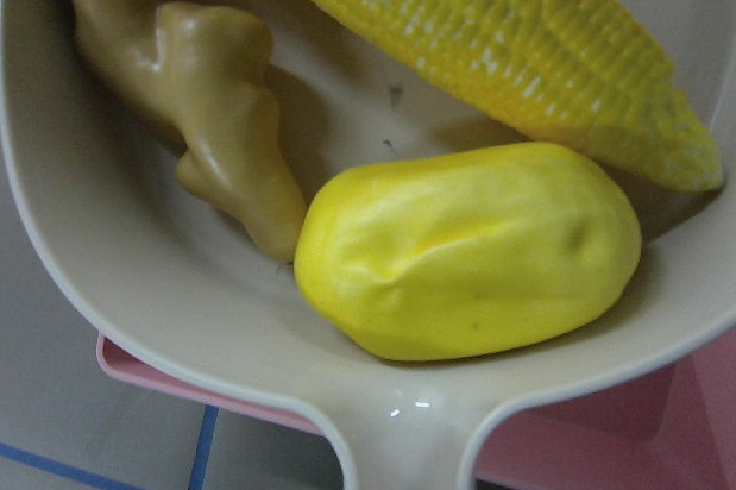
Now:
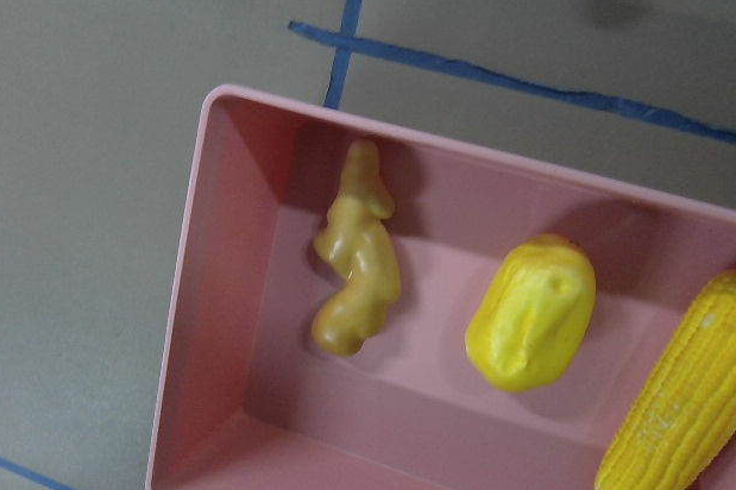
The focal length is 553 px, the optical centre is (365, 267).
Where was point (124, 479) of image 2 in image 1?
[74, 428]
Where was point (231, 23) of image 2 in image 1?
out of view
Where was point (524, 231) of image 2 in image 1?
hidden
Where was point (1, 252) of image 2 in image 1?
out of view
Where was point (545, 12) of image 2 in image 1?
out of view
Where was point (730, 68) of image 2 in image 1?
out of view
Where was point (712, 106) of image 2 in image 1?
out of view
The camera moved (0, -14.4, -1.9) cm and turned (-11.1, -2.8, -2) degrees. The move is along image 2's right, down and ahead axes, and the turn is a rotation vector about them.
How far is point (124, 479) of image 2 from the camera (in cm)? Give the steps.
In image 1: (74, 428)
Lens distortion: small
Corrected for the turn = (74, 428) rotated by (11.1, 2.8, 2) degrees = (114, 305)
Disparity in y = 305 − 479 = -174 px
Pixels from centre = 305 − 267 = 38 px
Depth = (focal length × move down − pixels from centre × move ahead) / disparity = (553 × (-14.4) − 38 × (-1.9)) / (-174) = (-7963.2 − (-72.2)) / (-174) = -7891 / (-174) = 45.4 cm
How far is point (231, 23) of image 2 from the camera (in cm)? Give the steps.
In image 1: out of view, so can't triangulate
Depth ≈ 35.0 cm
